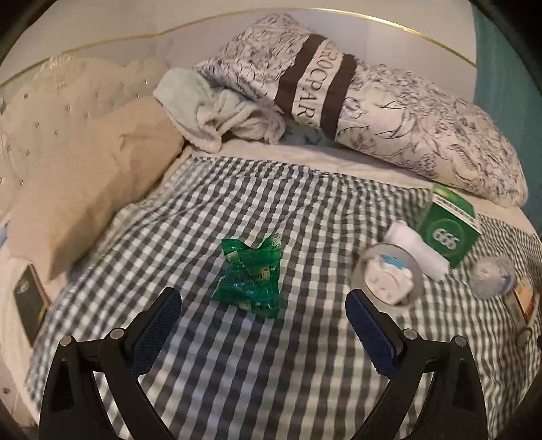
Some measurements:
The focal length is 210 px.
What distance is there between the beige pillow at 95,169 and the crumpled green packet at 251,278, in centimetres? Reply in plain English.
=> The distance separating the beige pillow at 95,169 and the crumpled green packet at 251,278 is roughly 28.4 centimeters.
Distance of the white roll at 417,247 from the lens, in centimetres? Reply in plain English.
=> The z-distance from the camera to the white roll at 417,247 is 20.3 centimeters.
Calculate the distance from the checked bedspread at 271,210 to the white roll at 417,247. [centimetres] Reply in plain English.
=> Taking depth into account, the checked bedspread at 271,210 and the white roll at 417,247 are 20.2 centimeters apart.
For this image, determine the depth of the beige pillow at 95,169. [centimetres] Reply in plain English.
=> The beige pillow at 95,169 is at a depth of 23.2 centimeters.
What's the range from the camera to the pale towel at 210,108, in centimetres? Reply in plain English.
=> The depth of the pale towel at 210,108 is 42.1 centimeters.
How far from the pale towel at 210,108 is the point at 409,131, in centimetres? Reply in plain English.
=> Going straight from the point at 409,131 to the pale towel at 210,108 covers 43.8 centimeters.
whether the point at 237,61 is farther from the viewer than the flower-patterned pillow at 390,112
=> Yes.
